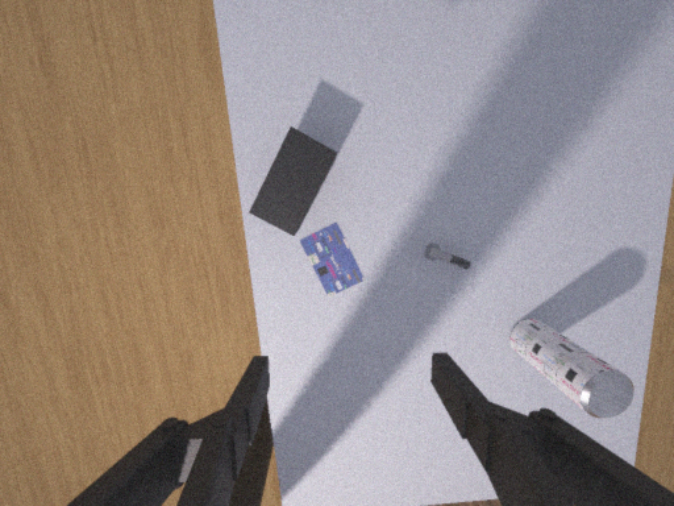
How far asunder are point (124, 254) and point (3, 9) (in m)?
0.976

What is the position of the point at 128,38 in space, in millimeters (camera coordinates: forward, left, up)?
(1189, 788, 808)

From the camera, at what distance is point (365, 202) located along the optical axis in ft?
1.304

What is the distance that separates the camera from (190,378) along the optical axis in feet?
4.842

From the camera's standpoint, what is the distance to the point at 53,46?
1.187 metres

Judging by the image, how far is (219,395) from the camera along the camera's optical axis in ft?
4.913

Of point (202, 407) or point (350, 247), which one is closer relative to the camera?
point (350, 247)

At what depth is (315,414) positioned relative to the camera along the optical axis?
0.456 metres

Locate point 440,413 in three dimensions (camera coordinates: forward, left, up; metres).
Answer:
(0.461, -0.152, -0.235)

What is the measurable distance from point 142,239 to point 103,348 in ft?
1.826

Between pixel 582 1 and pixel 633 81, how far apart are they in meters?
0.112

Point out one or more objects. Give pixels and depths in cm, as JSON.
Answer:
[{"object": "card", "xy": [332, 260], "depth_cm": 41.0}, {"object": "bolt", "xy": [445, 256], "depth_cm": 39.9}, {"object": "can", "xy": [573, 369], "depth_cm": 32.9}, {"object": "box", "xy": [292, 182], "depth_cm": 32.6}]

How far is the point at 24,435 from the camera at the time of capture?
151.3 cm

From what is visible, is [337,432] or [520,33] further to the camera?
[337,432]

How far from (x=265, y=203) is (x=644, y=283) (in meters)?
0.513

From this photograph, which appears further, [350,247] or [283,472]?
[283,472]

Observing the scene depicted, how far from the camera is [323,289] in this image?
1.374 ft

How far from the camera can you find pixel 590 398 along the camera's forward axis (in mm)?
308
